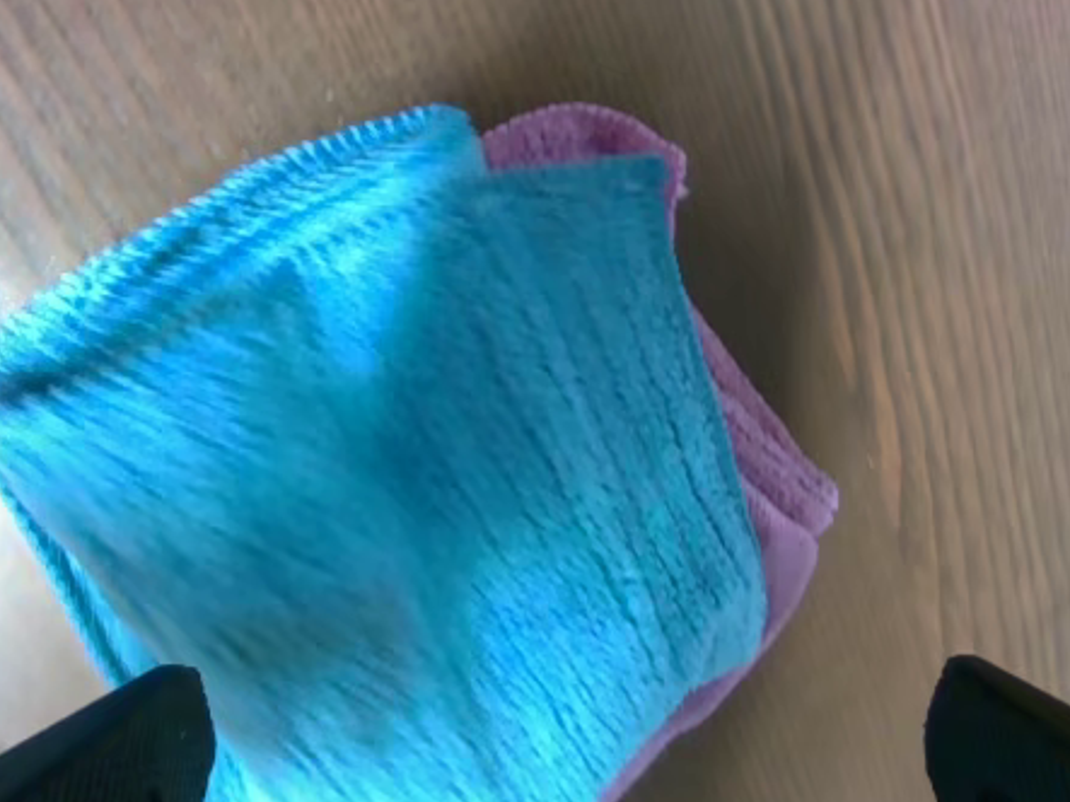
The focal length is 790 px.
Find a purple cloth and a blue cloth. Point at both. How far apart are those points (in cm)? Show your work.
Purple cloth: pixel (573, 131), depth ~ 16.1 cm
Blue cloth: pixel (341, 419), depth ~ 13.8 cm
Difference in the image plane ~ 7.2 cm
Depth difference = 16.1 - 13.8 = 2.3 cm
Total distance = sqrt(difference in the image plane**2 + depth difference**2) = sqrt(7.2**2 + 2.3**2) = 7.6 cm
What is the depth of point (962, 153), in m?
0.264
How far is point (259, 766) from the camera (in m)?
0.144
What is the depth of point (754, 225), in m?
0.232
